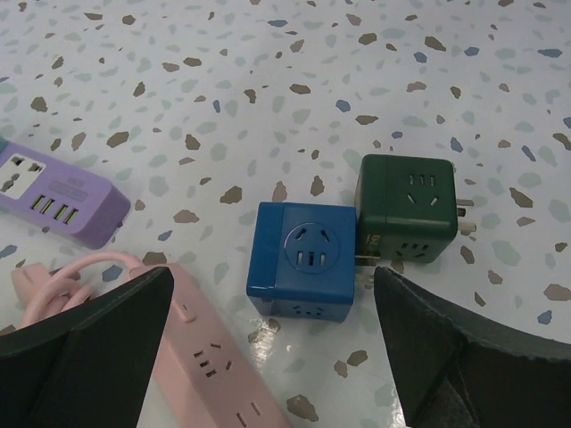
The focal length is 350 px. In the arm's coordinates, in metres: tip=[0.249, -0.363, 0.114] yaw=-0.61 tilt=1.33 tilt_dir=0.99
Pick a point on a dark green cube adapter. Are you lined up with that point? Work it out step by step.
Dark green cube adapter: pixel (407, 205)
Spot straight below the gripper: (284, 304)
Offset right in the image ≈ 0.074 m
Offset up in the image ≈ 0.055 m
Image right, in the arm's axes = (cos(yaw), sin(yaw)) = (cos(-0.61), sin(-0.61)) = (0.820, -0.573)
Image up, in the arm's axes = (-sin(yaw), cos(yaw)) = (0.573, 0.820)
Move = offset right × image right + offset up × image up = 0.074 × (0.820, -0.573) + 0.055 × (0.573, 0.820) = (0.092, 0.003) m
Goal = tip + move = (0.249, -0.363) + (0.092, 0.003) = (0.341, -0.360) m
Distance to move = √(0.092² + 0.003²) = 0.092 m
Lined up (within 0.02 m)? 0.092 ≥ 0.02, so no
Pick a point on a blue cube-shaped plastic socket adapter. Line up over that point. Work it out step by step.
Blue cube-shaped plastic socket adapter: pixel (302, 262)
Spot straight below the gripper: (284, 304)
Offset right in the image ≈ 0.010 m
Offset up in the image ≈ 0.020 m
Image right, in the arm's axes = (cos(yaw), sin(yaw)) = (cos(-0.61), sin(-0.61)) = (0.820, -0.573)
Image up, in the arm's axes = (-sin(yaw), cos(yaw)) = (0.573, 0.820)
Move = offset right × image right + offset up × image up = 0.010 × (0.820, -0.573) + 0.020 × (0.573, 0.820) = (0.020, 0.011) m
Goal = tip + move = (0.249, -0.363) + (0.020, 0.011) = (0.269, -0.352) m
Distance to move = √(0.020² + 0.011²) = 0.023 m
Lined up already (within 0.02 m)? 0.023 ≥ 0.02, so no
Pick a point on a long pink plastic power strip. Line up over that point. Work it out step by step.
Long pink plastic power strip: pixel (211, 387)
Spot straight below the gripper: (284, 304)
Offset right in the image ≈ -0.039 m
Offset up in the image ≈ -0.042 m
Image right, in the arm's axes = (cos(yaw), sin(yaw)) = (cos(-0.61), sin(-0.61)) = (0.820, -0.573)
Image up, in the arm's axes = (-sin(yaw), cos(yaw)) = (0.573, 0.820)
Move = offset right × image right + offset up × image up = -0.039 × (0.820, -0.573) + (-0.042) × (0.573, 0.820) = (-0.056, -0.012) m
Goal = tip + move = (0.249, -0.363) + (-0.056, -0.012) = (0.193, -0.375) m
Distance to move = √((-0.056)² + (-0.012)²) = 0.057 m
Lined up already (within 0.02 m)? 0.057 ≥ 0.02, so no
